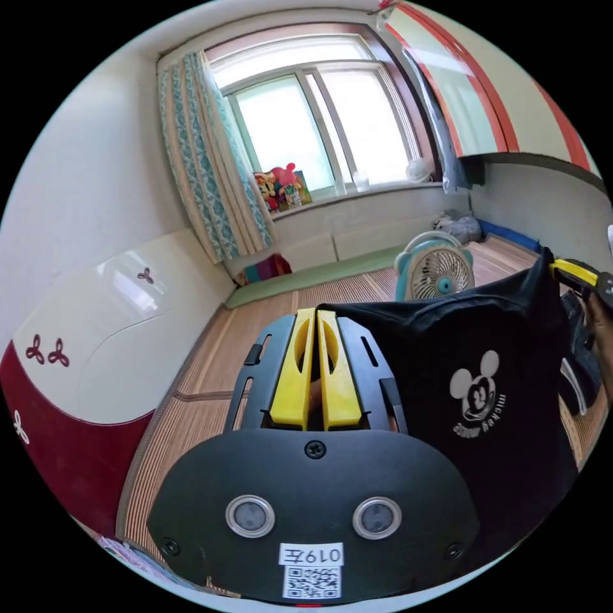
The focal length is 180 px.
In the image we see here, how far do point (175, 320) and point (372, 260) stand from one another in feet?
4.00

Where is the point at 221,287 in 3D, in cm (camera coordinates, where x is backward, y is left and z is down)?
(-118.2, 62.3, -17.8)

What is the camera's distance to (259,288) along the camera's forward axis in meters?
1.24

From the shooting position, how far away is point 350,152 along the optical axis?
1.06 metres

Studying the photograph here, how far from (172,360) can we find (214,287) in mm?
595

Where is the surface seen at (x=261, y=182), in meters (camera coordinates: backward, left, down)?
(-1.062, 0.344, -0.925)

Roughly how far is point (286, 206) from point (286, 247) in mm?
311

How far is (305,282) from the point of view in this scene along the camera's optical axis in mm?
1120

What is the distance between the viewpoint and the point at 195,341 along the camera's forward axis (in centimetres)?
80.8

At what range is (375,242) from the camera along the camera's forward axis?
123.5 centimetres

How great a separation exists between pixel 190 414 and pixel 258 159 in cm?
172.2

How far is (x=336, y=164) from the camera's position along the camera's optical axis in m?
1.10

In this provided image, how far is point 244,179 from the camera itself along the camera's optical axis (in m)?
0.93

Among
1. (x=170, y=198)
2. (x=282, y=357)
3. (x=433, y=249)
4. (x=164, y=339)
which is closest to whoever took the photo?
(x=282, y=357)

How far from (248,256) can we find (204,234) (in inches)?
14.53

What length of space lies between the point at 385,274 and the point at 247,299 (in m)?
0.87

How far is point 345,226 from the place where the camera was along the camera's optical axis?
118.3 centimetres

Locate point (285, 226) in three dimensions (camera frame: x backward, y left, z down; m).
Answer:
(-1.178, 0.173, -0.603)

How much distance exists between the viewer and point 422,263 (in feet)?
1.51

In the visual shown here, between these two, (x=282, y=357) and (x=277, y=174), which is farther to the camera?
(x=277, y=174)

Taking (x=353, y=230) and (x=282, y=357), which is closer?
(x=282, y=357)

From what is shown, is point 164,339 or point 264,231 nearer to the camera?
point 164,339

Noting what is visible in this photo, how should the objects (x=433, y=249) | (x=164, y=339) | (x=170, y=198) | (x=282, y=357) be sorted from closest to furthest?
(x=282, y=357) < (x=433, y=249) < (x=164, y=339) < (x=170, y=198)
